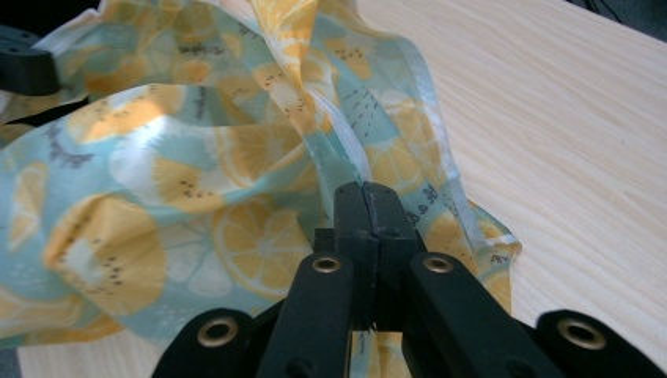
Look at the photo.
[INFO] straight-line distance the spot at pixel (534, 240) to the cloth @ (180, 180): 23.9 centimetres
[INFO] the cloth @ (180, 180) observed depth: 11.5 centimetres
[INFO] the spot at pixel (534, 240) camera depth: 24.5 centimetres
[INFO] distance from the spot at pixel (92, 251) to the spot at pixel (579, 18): 45.4 centimetres
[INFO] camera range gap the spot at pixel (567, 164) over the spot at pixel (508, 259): 3.6 centimetres
